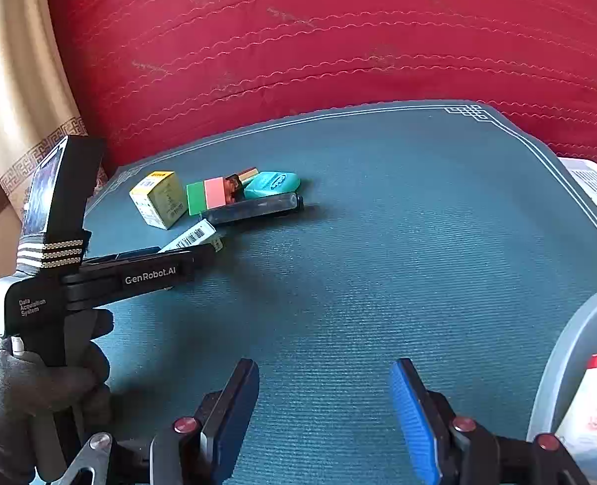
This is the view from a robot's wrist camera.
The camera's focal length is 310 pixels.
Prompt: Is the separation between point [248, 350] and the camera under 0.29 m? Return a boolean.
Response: true

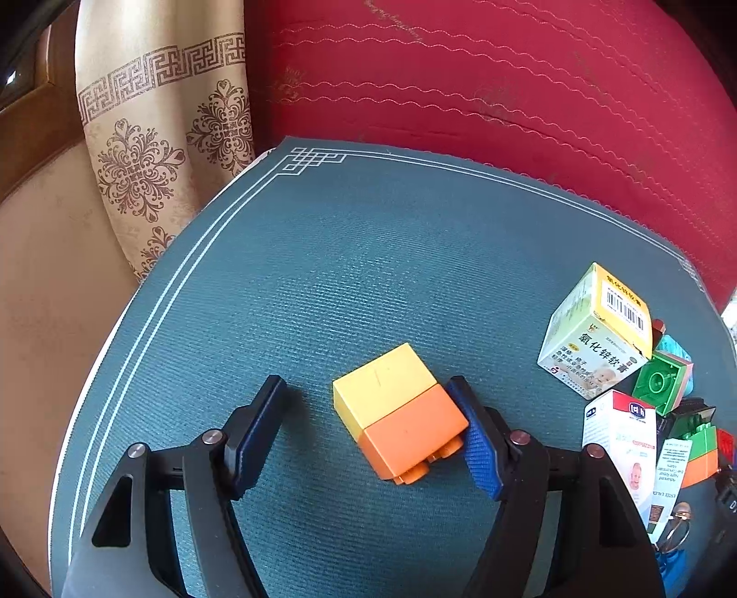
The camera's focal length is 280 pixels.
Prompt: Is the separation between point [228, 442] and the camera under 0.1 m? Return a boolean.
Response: true

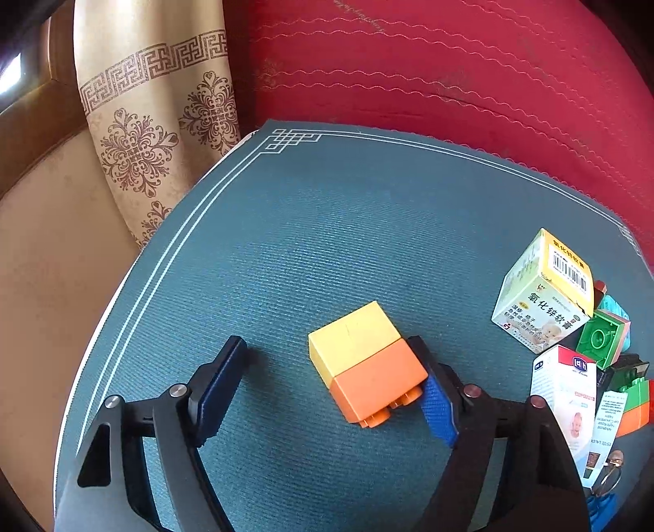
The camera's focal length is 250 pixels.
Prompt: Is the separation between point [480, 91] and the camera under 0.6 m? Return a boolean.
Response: true

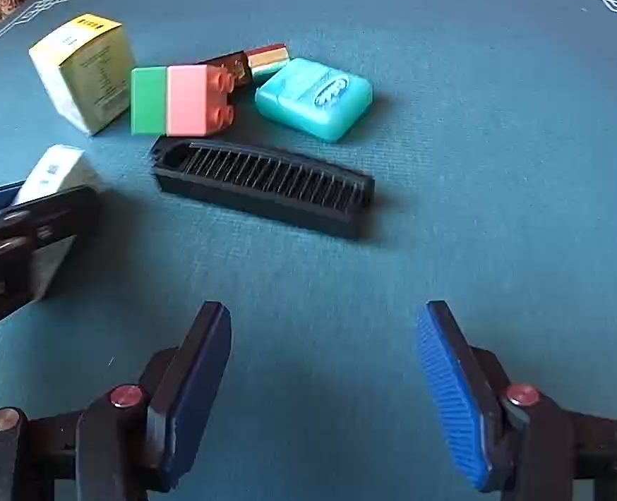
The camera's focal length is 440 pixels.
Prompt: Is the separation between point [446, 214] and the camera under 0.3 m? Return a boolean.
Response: true

